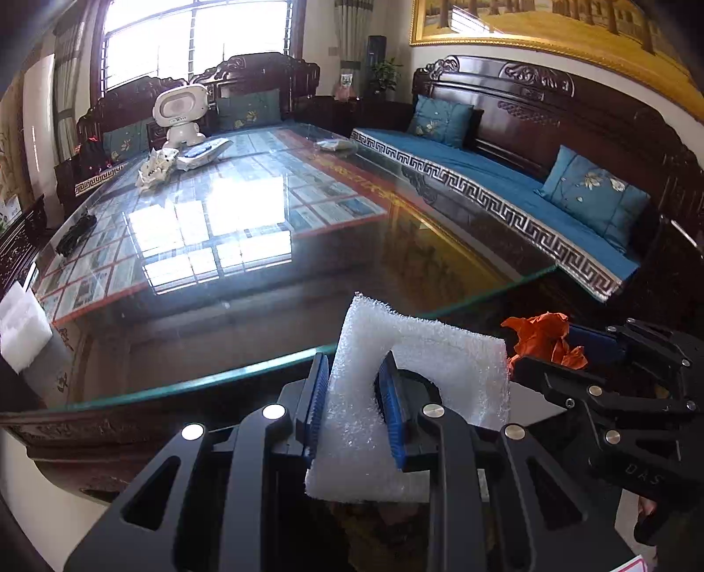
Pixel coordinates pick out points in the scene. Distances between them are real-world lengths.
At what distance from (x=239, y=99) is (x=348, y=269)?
2186 millimetres

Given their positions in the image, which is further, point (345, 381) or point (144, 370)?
point (144, 370)

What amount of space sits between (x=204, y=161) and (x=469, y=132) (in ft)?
5.08

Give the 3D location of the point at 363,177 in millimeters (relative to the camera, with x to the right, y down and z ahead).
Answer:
(22, -240, 525)

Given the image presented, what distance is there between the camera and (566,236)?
0.62 m

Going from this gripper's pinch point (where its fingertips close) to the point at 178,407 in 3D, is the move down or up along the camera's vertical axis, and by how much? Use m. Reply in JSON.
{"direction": "down", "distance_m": 0.049}

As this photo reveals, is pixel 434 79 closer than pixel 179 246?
No

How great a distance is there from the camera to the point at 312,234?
0.34 m

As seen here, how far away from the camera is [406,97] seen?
1765 mm

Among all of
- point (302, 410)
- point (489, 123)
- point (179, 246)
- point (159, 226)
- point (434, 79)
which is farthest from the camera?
point (434, 79)

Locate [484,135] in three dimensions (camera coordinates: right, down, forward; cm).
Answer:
(79.8, -96.2, 129.5)

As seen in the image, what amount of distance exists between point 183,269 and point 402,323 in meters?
0.27

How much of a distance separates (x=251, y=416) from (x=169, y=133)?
133.5cm

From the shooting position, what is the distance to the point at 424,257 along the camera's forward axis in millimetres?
318

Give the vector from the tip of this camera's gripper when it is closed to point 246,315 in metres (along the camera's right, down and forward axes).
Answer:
(-0.096, -0.015, 0.099)

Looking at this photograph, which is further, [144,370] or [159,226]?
[159,226]

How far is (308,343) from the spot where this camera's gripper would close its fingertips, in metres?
0.09

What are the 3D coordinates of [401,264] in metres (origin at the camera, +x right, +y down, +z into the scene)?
(0.055, -0.033, 0.303)

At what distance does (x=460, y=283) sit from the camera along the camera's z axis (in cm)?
28.7

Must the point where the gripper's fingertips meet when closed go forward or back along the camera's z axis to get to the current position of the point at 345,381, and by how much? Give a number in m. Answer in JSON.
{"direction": "back", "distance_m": 0.032}

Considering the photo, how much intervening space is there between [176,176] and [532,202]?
1.19 metres

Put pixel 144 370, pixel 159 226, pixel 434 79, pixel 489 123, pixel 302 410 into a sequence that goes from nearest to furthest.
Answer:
pixel 302 410
pixel 144 370
pixel 159 226
pixel 489 123
pixel 434 79

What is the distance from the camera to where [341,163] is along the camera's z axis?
1.991 feet

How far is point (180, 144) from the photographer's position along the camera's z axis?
0.88 metres

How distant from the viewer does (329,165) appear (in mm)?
587

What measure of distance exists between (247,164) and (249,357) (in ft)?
1.88

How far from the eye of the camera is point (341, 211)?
392 millimetres
